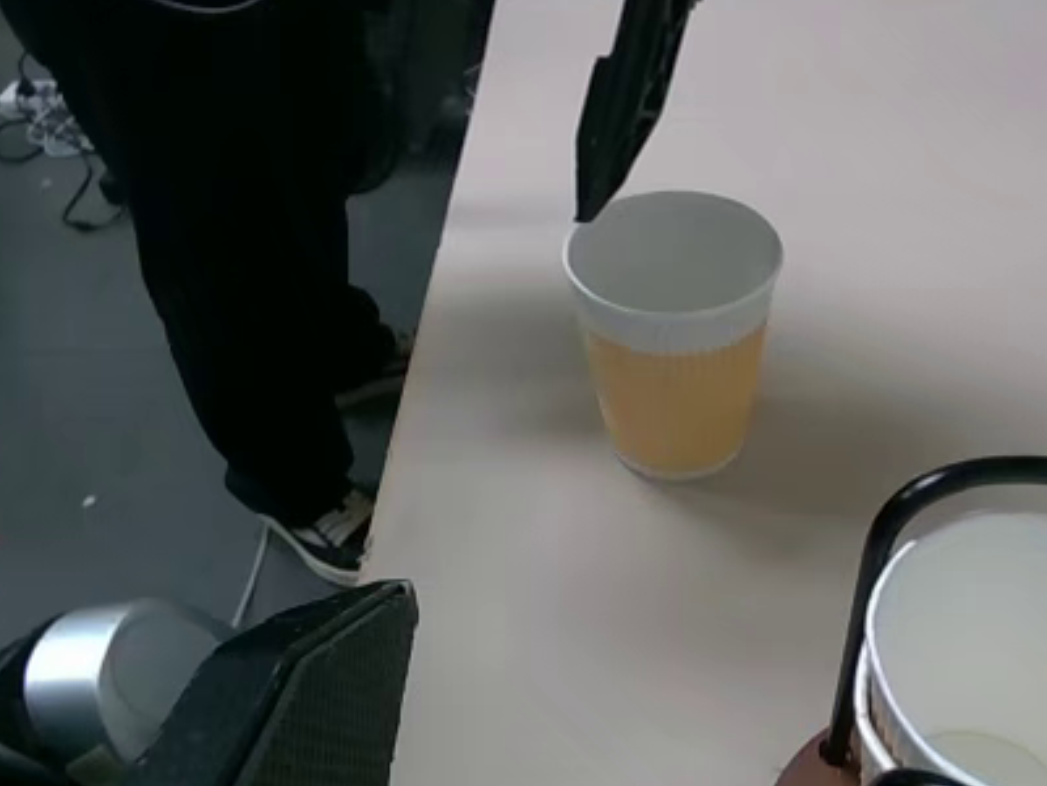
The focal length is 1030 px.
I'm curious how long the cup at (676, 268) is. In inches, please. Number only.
4.1
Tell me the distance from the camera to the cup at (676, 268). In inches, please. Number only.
14.9
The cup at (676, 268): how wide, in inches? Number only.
2.4
